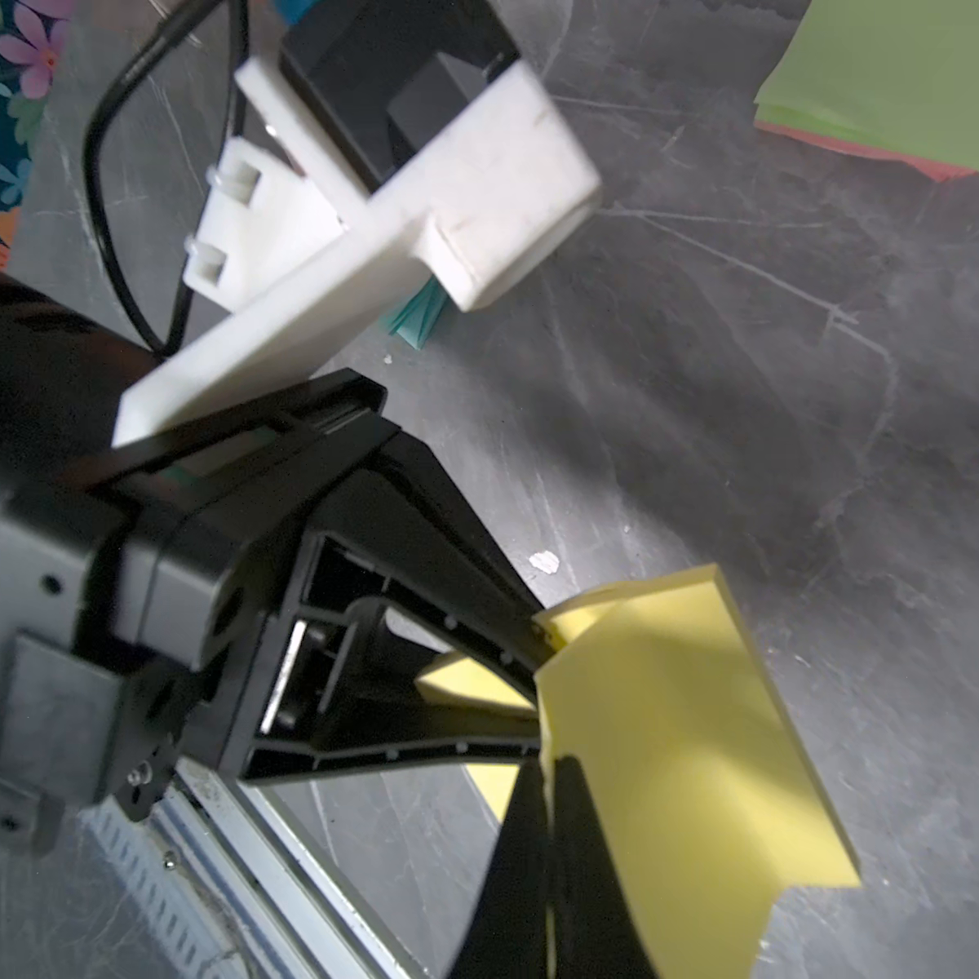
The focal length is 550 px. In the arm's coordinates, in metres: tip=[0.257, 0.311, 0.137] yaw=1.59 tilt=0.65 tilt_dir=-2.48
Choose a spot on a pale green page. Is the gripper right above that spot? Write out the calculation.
Pale green page: pixel (904, 76)
Where the gripper would land: (675, 635)
Offset right in the image ≈ 0.073 m
Offset up in the image ≈ 0.173 m
Image right, in the arm's axes = (cos(yaw), sin(yaw)) = (cos(1.59), sin(1.59)) = (-0.019, 1.000)
Image up, in the arm's axes = (-sin(yaw), cos(yaw)) = (-1.000, -0.019)
Move = offset right × image right + offset up × image up = 0.073 × (-0.019, 1.000) + 0.173 × (-1.000, -0.019) = (-0.174, 0.070) m
Goal = tip + move = (0.257, 0.311) + (-0.174, 0.070) = (0.083, 0.381) m
Length of the move = √((-0.174)² + 0.070²) = 0.188 m
Lined up (within 0.02 m)? 0.188 ≥ 0.02, so no
